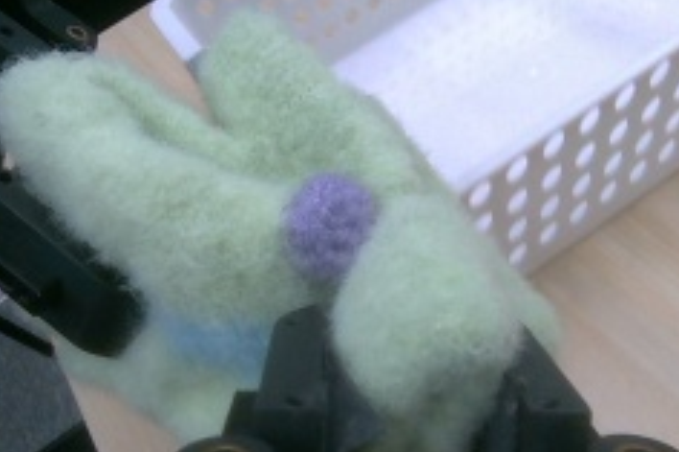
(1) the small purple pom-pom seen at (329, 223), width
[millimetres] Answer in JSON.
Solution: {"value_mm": 13}
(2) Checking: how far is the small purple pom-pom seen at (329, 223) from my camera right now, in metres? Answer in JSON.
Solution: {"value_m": 0.093}
